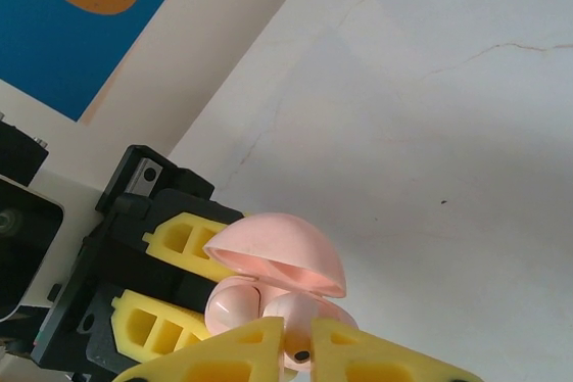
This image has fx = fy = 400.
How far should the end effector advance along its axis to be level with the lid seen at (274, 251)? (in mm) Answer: Around 19 mm to go.
